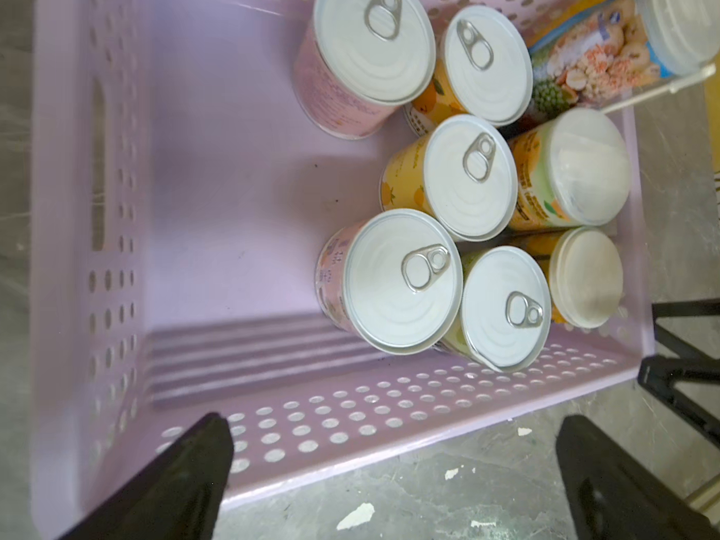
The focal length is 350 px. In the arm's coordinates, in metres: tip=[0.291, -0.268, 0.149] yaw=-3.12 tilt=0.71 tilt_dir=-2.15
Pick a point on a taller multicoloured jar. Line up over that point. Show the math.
Taller multicoloured jar: at (640, 17)
Where the gripper would land: (292, 342)
Gap right in the picture ~ 0.157 m
Gap up in the picture ~ 0.171 m
Picture right, in the arm's axes = (cos(yaw), sin(yaw)) = (cos(-3.12), sin(-3.12)) = (-1.000, -0.022)
Picture up, in the arm's axes = (-sin(yaw), cos(yaw)) = (0.022, -1.000)
Move = gap right * picture right + gap up * picture up = 0.157 * (-1.000, -0.022) + 0.171 * (0.022, -1.000) = (-0.153, -0.174) m
New position = tip + move = (0.291, -0.268) + (-0.153, -0.174) = (0.138, -0.442) m
Distance to move = sqrt((-0.153)**2 + (-0.174)**2) = 0.232 m
Lined up before moving (within 0.02 m)? 0.232 >= 0.02, so no
